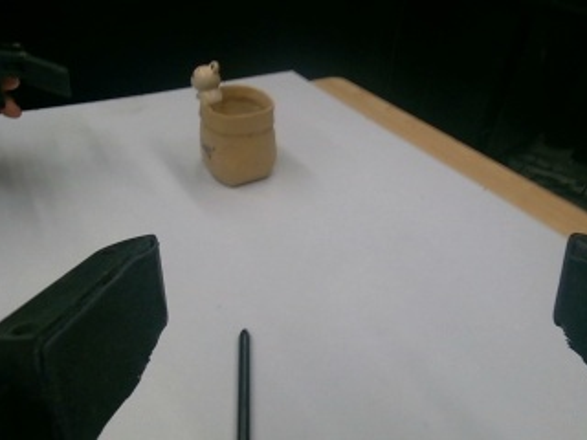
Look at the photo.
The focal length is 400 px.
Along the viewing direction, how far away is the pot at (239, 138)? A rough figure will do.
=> 38cm
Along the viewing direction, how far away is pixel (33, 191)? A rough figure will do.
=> 39cm
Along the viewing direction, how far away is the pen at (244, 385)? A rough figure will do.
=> 24cm
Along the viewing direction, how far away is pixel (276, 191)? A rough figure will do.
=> 41cm
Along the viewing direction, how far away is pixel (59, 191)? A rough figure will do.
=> 39cm
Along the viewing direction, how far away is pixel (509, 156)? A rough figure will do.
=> 174cm
